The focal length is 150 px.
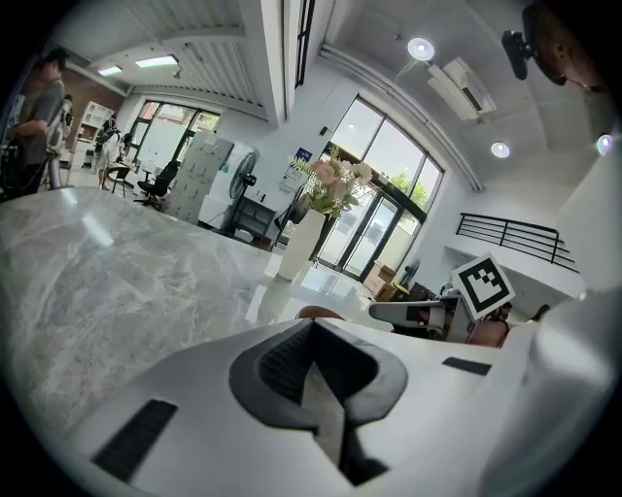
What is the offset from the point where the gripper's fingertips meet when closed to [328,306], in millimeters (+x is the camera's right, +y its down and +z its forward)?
(39, 109, 285)

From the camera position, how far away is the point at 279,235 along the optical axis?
10.657ft

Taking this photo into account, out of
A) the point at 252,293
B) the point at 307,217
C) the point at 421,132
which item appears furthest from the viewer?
the point at 421,132

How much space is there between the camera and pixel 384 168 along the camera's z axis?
134.68 inches

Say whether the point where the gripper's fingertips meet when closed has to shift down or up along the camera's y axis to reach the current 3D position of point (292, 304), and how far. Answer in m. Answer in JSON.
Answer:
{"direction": "down", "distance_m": 0.076}

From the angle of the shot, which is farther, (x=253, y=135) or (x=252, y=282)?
(x=253, y=135)

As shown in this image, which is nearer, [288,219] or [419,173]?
[288,219]

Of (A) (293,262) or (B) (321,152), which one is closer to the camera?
(A) (293,262)

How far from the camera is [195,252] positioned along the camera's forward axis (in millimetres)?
300

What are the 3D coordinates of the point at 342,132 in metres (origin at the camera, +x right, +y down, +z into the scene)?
(0.767, -2.855, 3.030)

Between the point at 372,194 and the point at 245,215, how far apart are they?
3.05 metres

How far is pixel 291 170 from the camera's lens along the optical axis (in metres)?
2.90

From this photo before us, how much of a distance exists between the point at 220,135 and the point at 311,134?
2.03m

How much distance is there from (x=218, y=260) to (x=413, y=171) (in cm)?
513.4

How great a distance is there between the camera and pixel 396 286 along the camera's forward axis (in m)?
3.58

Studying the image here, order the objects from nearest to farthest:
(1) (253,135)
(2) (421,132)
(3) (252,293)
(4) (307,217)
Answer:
(3) (252,293)
(4) (307,217)
(1) (253,135)
(2) (421,132)

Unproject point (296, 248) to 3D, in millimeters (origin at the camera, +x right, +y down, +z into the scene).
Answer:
(-39, 1, 398)

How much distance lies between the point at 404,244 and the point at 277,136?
448.7 cm

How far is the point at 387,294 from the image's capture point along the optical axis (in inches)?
134.84

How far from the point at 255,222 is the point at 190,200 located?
140.8 centimetres

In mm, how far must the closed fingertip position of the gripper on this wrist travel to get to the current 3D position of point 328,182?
284

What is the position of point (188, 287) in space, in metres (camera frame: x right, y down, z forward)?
(-0.210, 0.067, 0.204)

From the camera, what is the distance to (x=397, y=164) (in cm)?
344.1

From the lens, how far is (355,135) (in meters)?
3.09

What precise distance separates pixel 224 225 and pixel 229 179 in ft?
2.89

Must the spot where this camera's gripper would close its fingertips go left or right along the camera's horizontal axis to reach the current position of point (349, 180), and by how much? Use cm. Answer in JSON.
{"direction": "right", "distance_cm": 8.3}

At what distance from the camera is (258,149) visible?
2.60 meters
